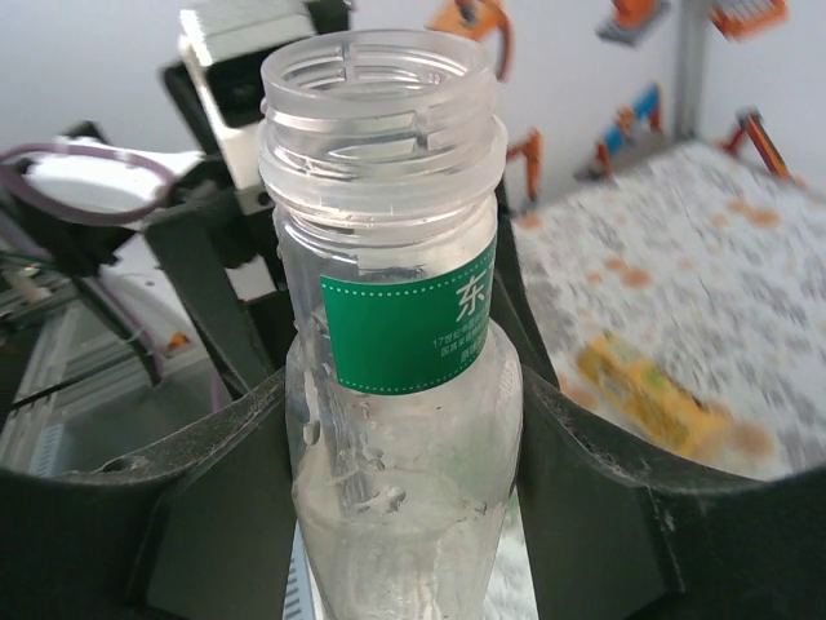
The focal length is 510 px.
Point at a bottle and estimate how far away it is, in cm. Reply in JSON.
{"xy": [382, 136], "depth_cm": 7.9}
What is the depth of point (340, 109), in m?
0.08
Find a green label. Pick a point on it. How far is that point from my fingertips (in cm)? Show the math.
Where the fingertips would meet: pixel (409, 373), depth ≈ 14.9 cm
Green label: pixel (408, 336), depth ≈ 9.6 cm
Forward = object depth - fingertip depth = 9.6 - 14.9 = -5.3 cm
Right of the fingertips ≈ 0.0 cm
Down from the fingertips ≈ -1.4 cm
Total distance = √(forward² + right² + down²) = √((-5.3)² + 0.0² + (-1.4)²) = 5.5 cm
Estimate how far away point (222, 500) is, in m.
0.08
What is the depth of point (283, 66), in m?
0.09
